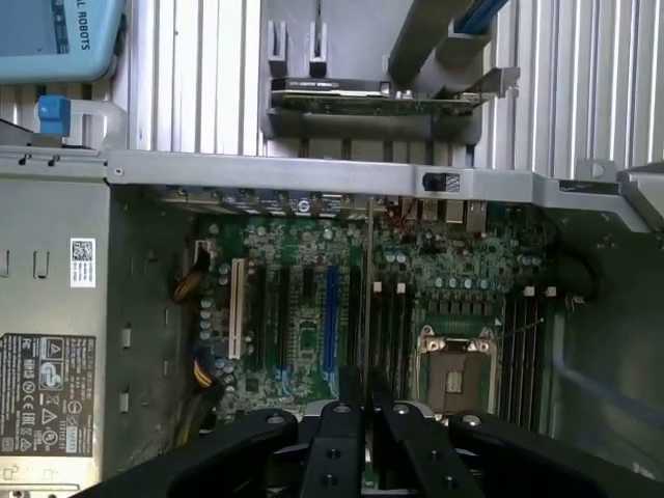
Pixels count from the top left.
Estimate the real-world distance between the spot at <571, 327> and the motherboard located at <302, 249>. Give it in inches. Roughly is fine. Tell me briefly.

~10 inches

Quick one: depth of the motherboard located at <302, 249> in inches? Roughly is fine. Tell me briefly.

Roughly 14 inches from the viewpoint.

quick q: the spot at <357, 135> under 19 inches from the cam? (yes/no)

Yes

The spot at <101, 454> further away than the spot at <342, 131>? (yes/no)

No

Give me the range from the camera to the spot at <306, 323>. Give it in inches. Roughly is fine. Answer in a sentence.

It's roughly 14 inches from the lens.

